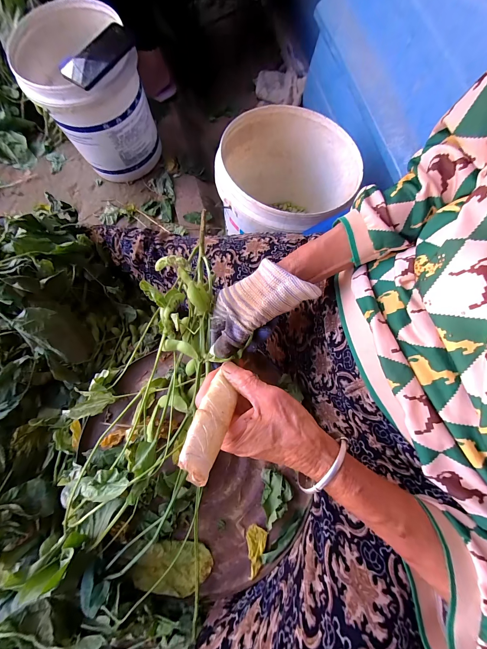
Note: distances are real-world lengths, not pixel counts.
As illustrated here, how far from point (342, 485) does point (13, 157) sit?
122.4cm

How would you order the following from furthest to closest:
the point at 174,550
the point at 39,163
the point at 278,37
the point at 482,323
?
the point at 278,37 > the point at 39,163 > the point at 174,550 > the point at 482,323

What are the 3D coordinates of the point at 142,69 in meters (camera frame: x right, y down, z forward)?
(-0.322, -0.811, 0.853)

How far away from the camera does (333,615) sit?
0.20m

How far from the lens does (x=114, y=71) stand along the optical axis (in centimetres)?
56.8

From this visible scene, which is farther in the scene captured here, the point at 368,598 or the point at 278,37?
the point at 278,37

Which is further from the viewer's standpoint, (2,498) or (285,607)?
(2,498)

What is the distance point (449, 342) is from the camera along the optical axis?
0.19 meters

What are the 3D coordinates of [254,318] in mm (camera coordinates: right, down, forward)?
(12, -6, 268)

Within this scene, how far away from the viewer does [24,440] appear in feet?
1.11

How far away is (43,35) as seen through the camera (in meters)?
0.64

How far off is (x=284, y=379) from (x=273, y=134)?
58.1cm

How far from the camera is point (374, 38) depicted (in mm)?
531

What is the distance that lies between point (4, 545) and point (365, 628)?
14.82 inches

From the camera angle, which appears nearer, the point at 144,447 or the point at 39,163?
the point at 144,447

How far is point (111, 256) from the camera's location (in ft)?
1.72

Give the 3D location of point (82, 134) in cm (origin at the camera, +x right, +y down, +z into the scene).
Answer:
(-40.1, -47.5, 66.3)

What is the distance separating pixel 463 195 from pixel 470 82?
36.8 centimetres

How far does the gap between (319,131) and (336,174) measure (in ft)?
0.31

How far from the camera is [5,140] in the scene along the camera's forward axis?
0.81 m

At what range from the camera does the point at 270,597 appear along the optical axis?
235 millimetres

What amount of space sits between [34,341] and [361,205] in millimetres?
438

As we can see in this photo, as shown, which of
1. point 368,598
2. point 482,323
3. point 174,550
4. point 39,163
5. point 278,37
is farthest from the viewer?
point 278,37
